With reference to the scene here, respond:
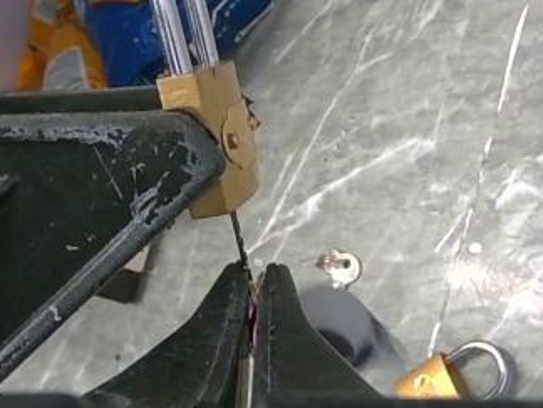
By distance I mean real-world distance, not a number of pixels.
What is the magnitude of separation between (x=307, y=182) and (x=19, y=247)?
1.081ft

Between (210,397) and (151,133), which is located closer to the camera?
(210,397)

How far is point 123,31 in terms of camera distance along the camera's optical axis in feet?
1.60

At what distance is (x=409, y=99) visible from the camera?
0.40m

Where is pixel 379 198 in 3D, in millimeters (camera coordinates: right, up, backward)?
(64, 3, -392)

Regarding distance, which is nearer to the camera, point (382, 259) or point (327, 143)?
point (382, 259)

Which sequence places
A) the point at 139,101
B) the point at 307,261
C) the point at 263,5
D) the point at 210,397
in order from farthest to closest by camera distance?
1. the point at 263,5
2. the point at 307,261
3. the point at 139,101
4. the point at 210,397

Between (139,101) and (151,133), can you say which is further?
(139,101)

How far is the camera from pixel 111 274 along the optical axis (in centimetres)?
11.5

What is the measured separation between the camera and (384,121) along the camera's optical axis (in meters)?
0.41

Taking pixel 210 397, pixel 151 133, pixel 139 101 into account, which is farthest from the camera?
pixel 139 101

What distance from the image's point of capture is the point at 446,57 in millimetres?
388

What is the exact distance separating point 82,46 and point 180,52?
1.598 ft

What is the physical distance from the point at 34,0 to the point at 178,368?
24.35 inches

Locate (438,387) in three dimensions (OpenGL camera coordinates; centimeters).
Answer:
(8.0, -8.8, -31.7)

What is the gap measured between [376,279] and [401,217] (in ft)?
0.12

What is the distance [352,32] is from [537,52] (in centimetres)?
13.9

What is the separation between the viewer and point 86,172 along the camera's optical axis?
0.11 m

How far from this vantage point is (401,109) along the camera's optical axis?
0.40 metres

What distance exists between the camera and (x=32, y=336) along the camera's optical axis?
0.371 feet

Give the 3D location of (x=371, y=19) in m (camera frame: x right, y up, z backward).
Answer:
(0.067, 0.124, -0.442)

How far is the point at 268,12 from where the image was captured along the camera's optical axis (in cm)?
52.3

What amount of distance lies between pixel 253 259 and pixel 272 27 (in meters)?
0.19
